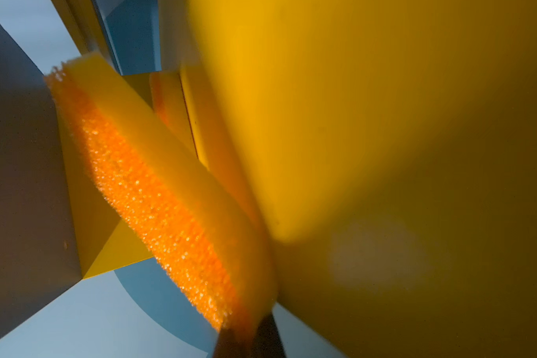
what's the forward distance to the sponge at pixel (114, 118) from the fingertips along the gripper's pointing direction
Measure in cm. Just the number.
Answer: 2.8
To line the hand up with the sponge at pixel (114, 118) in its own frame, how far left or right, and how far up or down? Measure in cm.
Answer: 4.4 to the left; 5.6 up
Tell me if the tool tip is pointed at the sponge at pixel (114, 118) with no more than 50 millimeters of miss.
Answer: no
